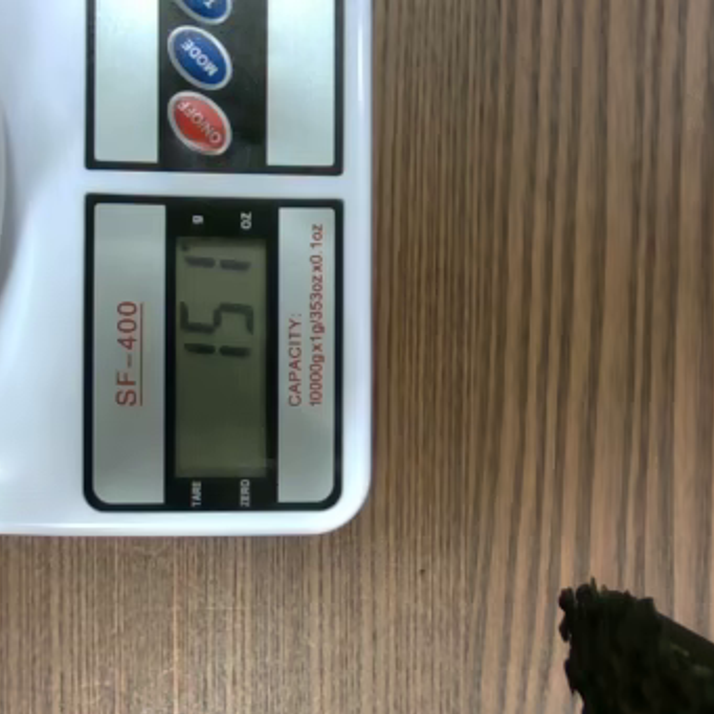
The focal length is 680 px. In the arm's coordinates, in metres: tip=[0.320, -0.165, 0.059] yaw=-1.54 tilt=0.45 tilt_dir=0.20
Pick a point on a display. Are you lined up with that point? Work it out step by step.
Display: pixel (229, 294)
Spot straight below the gripper: (287, 530)
Gap right in the image ≈ -0.013 m
Gap up in the image ≈ 0.051 m
Image right, in the arm's axes = (cos(yaw), sin(yaw)) = (cos(-1.54), sin(-1.54)) = (0.031, -1.000)
Image up, in the arm's axes = (-sin(yaw), cos(yaw)) = (1.000, 0.031)
Move = gap right × image right + gap up × image up = -0.013 × (0.031, -1.000) + 0.051 × (1.000, 0.031) = (0.051, 0.015) m
New position = tip + move = (0.320, -0.165) + (0.051, 0.015) = (0.371, -0.150) m
Distance to move = √(0.051² + 0.015²) = 0.053 m
Lined up (within 0.02 m)? 0.053 ≥ 0.02, so no
